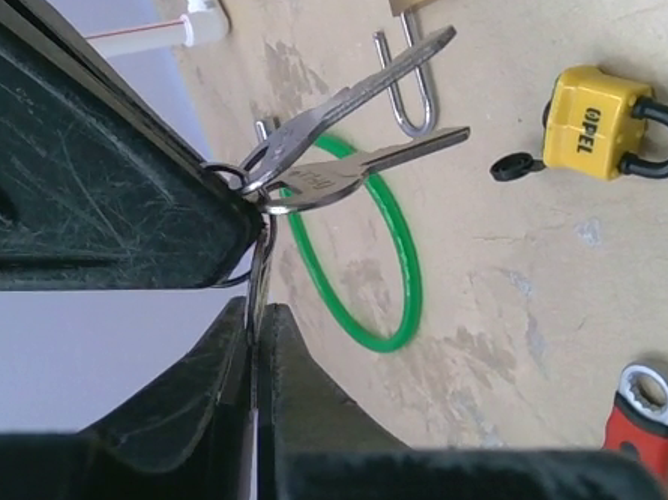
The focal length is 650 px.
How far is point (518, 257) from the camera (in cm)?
39.7
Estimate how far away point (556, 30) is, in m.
0.326
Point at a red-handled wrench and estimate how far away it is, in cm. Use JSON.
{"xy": [644, 419], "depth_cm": 32.7}
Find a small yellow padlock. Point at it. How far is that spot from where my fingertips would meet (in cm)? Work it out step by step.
Where the fingertips would meet: pixel (260, 320), depth ≈ 14.8 cm
Small yellow padlock: pixel (601, 110), depth ≈ 28.7 cm
Forward = object depth - fingertip depth = 28.7 - 14.8 = 13.9 cm
Right of the fingertips ≈ 14.5 cm
Down from the fingertips ≈ -7.1 cm
Straight-line distance = √(forward² + right² + down²) = √(13.9² + 14.5² + (-7.1)²) = 21.3 cm
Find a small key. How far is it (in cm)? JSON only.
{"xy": [323, 182], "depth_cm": 11.0}
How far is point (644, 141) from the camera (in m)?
0.298
